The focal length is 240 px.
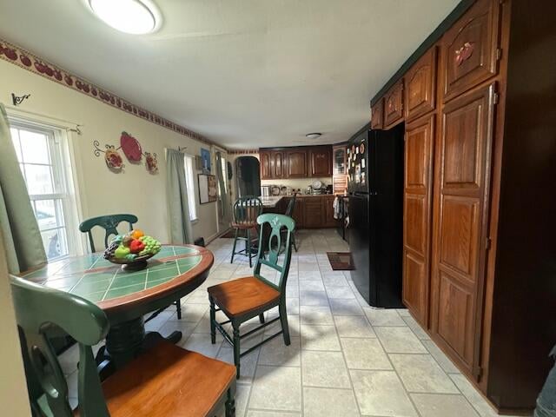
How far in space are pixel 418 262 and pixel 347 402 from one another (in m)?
1.10

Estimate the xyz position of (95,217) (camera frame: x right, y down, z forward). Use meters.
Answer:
(-1.57, 0.08, 2.02)

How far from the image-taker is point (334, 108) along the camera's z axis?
3113mm

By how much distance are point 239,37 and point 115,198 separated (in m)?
2.00

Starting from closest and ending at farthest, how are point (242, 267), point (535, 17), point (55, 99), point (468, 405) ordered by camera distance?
point (535, 17) → point (468, 405) → point (55, 99) → point (242, 267)

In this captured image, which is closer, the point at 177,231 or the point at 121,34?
the point at 121,34

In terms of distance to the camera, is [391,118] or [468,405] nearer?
[468,405]

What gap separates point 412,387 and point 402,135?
5.96ft

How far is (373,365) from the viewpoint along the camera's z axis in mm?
1529

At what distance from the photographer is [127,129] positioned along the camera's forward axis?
268cm

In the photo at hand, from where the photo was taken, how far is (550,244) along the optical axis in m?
1.09

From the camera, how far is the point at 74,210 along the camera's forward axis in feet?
6.82

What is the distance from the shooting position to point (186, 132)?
407cm

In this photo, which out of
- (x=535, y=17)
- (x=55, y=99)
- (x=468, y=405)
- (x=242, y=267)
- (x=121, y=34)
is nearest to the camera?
(x=535, y=17)

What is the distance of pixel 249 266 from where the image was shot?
132 inches

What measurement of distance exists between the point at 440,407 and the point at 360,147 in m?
1.97

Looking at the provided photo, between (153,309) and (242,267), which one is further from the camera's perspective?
(242,267)

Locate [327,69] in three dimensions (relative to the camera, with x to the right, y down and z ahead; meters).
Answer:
(0.43, -1.18, 2.02)

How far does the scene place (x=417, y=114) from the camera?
174 centimetres

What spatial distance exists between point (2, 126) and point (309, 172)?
17.5ft

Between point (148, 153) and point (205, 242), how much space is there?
218 centimetres

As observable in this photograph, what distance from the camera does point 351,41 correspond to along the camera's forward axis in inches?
63.2

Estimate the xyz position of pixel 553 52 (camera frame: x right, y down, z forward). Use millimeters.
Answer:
(1196, -676, 1023)
